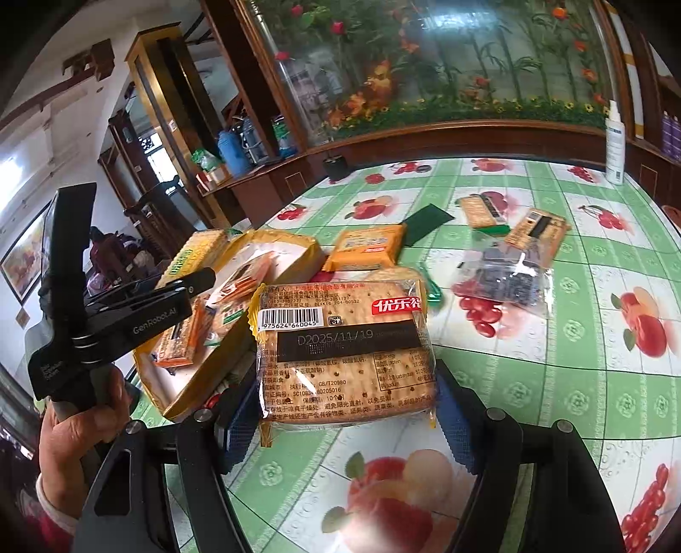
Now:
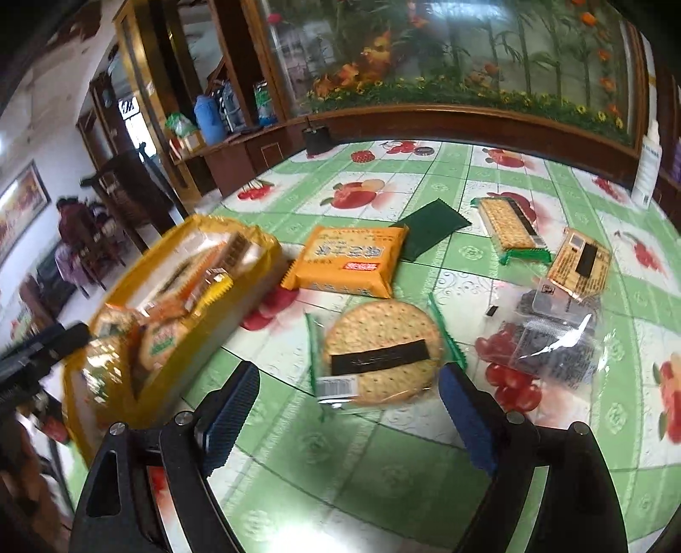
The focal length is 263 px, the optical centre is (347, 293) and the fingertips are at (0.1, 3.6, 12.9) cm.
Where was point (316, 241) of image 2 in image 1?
[344, 239]
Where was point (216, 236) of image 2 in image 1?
[267, 245]
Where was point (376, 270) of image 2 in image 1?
[384, 250]
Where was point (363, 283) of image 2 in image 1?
[377, 259]
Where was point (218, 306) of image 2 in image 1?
[279, 283]
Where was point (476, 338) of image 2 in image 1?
[452, 284]
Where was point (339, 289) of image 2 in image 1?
[361, 266]
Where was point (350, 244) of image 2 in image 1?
[367, 238]
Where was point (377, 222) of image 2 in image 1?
[386, 224]
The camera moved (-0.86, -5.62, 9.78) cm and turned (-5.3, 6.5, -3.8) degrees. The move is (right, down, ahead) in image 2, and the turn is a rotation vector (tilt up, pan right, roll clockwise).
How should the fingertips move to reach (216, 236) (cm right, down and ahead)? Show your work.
Match in image 1: (267, 245)
Lens distortion: too large to triangulate
Estimated depth: about 29.6 cm
Right of the camera: about -16.5 cm
Down from the camera: about -7.1 cm
From the fingertips = (right, down, depth) - fingertips = (-16.5, -7.1, 29.6) - (0.1, 3.6, 12.9) = (-16.6, -10.7, 16.7) cm
Would closing now pinch that exact spot? no
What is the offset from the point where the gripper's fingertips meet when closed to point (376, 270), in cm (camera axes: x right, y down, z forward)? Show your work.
Match in image 1: (384, 250)
Lens distortion: small
Without the rotation = (384, 250) rotated by (5.3, -6.5, 3.8) degrees = (358, 227)
Parallax in y = 227 - 270 = -43 px
Pixels from centre = 227 - 293 = -66 px
Depth = (focal length * move down - pixels from centre * move ahead) / parallax = (263 * (-5.62) - (-66) * 9.78) / (-43) = (-1478.06 - (-645.48)) / (-43) = -832.58 / (-43) = 19.4 cm
Right of the camera = (x - centre x) * depth / focal length = (376 - 347) * 19.4 / 263 = 2.1 cm
Down from the camera = (y - centre y) * depth / focal length = (270 - 293) * 19.4 / 263 = -1.7 cm
From the fingertips = (right, down, depth) - fingertips = (2.1, -1.7, 19.4) - (0.1, 3.6, 12.9) = (2.0, -5.3, 6.5) cm
Would closing now pinch that exact spot? no
